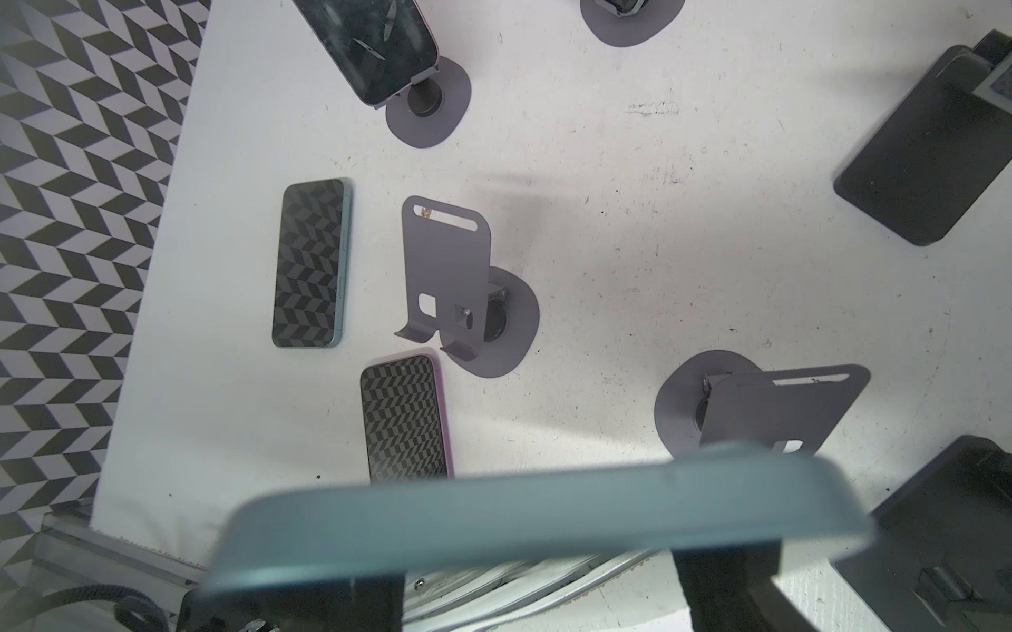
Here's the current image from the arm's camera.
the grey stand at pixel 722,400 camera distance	6.1 inches
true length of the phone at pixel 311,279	6.0 inches
